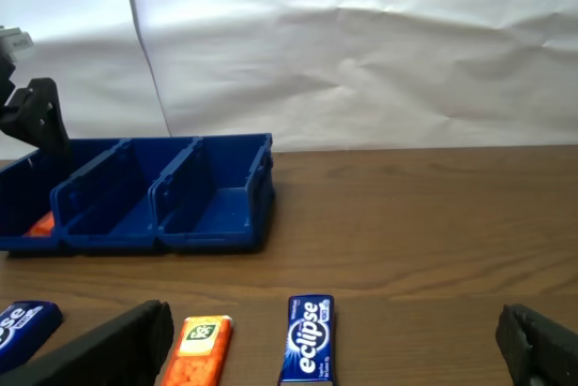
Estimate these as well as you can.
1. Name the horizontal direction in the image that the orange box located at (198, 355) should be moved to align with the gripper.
right
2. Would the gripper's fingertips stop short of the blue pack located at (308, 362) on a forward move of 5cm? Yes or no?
yes
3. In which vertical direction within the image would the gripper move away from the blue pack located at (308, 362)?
up
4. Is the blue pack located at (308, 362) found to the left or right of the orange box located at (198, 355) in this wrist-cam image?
right
